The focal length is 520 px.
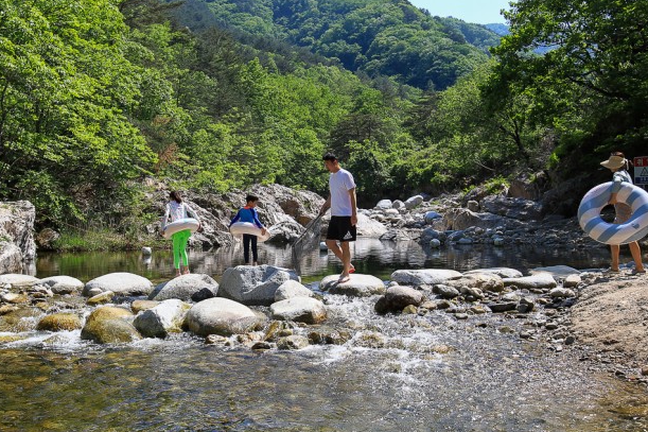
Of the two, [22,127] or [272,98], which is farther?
[272,98]

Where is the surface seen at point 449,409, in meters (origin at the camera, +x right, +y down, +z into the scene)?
(1.07, 1.69, 4.72)

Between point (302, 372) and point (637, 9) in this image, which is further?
point (637, 9)

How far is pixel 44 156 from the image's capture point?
58.1 feet

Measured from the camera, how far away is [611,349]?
6.26m

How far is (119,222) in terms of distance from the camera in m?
22.0

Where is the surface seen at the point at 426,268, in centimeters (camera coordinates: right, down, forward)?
(289, 149, 1539)

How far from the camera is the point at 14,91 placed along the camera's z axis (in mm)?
14080

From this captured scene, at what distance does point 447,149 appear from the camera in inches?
1913

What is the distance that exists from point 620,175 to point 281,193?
30.5m

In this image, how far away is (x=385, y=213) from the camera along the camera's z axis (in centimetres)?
3914

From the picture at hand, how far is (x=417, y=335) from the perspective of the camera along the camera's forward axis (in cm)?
720

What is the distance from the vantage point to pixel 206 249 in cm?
2393

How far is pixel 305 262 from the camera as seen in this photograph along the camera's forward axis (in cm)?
1721

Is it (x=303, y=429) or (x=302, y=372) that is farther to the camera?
(x=302, y=372)

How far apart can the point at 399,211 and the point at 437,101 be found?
30.7 meters

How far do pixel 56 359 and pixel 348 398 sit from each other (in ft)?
11.8

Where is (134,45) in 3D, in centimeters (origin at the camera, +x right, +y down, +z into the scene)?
(-976, -877, 2543)

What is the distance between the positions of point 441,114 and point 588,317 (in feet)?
181

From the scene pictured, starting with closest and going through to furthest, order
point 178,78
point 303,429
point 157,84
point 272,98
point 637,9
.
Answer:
1. point 303,429
2. point 637,9
3. point 157,84
4. point 178,78
5. point 272,98

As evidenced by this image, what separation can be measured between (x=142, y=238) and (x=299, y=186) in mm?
34769

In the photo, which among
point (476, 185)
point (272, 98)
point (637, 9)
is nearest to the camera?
point (637, 9)

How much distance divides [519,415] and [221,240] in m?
22.6
